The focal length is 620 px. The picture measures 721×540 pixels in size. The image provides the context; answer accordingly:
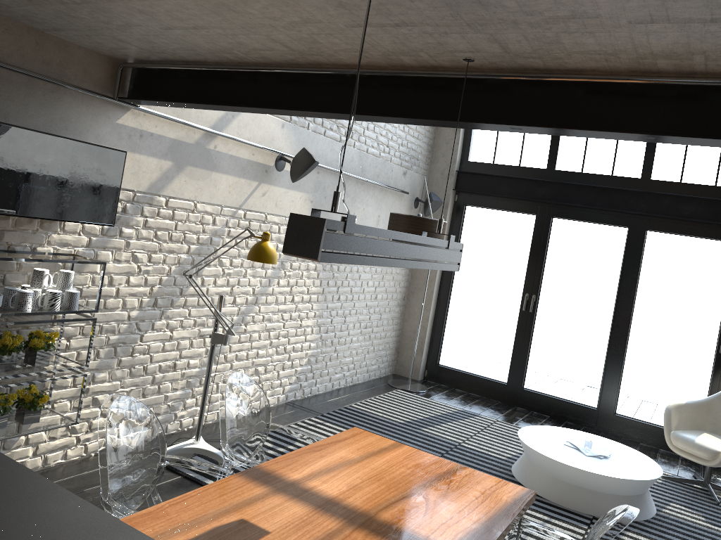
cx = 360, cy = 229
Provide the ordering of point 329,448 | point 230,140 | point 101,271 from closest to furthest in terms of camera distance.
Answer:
point 329,448, point 101,271, point 230,140

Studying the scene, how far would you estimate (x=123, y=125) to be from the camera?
3.82 meters

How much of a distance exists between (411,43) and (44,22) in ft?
6.28

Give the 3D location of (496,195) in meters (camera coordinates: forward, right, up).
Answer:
(7.41, 1.62, 0.41)

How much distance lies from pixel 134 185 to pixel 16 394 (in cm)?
138

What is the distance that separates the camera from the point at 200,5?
2.41 metres

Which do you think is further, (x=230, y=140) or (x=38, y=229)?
(x=230, y=140)

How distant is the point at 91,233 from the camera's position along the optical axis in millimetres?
3741

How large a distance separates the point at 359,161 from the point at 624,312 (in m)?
3.30

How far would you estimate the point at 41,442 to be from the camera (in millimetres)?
3668

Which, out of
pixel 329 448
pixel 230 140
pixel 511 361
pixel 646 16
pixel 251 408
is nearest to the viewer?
pixel 646 16

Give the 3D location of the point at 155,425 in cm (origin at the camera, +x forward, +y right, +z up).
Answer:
(250, -82, -78)

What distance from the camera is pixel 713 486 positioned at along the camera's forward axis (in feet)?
17.7

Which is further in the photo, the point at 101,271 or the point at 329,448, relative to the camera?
the point at 101,271

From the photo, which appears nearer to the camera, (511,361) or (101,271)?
(101,271)

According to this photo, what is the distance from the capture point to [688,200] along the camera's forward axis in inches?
255

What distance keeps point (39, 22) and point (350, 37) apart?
172cm

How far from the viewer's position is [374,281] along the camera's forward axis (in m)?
7.00

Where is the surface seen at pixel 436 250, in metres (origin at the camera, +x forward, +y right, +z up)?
(2.35, 0.29, -0.08)

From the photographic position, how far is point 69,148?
10.2ft

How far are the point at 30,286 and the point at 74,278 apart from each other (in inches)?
15.0

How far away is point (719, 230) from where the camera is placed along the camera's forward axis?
635 cm

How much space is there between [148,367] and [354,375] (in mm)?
3054
